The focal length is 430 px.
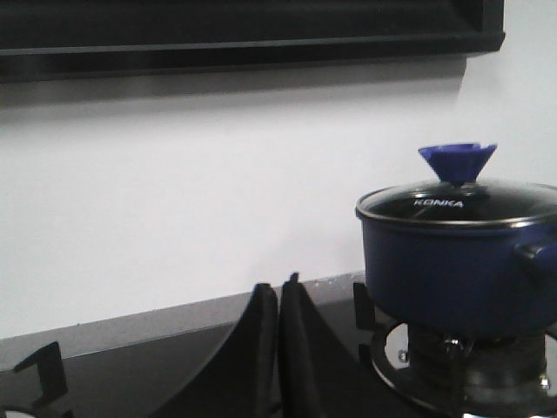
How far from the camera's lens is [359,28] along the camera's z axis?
0.554 metres

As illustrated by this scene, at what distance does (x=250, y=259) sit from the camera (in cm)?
59.9

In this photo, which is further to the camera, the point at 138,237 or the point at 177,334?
the point at 138,237

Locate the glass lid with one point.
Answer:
(458, 201)

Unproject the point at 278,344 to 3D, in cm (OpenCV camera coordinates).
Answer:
(0.0, 3.4, 9.4)

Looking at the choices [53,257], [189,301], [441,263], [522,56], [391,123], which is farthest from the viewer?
[522,56]

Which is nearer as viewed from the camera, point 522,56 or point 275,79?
point 275,79

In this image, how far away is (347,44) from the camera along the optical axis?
0.530 m

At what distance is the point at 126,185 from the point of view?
543 mm

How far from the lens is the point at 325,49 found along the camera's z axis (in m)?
0.524

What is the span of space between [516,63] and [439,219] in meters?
0.502

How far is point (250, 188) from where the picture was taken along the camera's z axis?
0.586 meters

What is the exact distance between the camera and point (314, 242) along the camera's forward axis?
621 millimetres

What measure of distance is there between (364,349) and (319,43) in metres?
0.351

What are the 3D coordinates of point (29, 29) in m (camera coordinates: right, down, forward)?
(-0.264, -0.169, 0.454)

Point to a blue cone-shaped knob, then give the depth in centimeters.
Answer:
(458, 161), 33.6 centimeters

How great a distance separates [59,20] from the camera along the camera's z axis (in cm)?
46.5

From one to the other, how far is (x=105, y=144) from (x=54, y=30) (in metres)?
0.138

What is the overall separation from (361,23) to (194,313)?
43.2cm
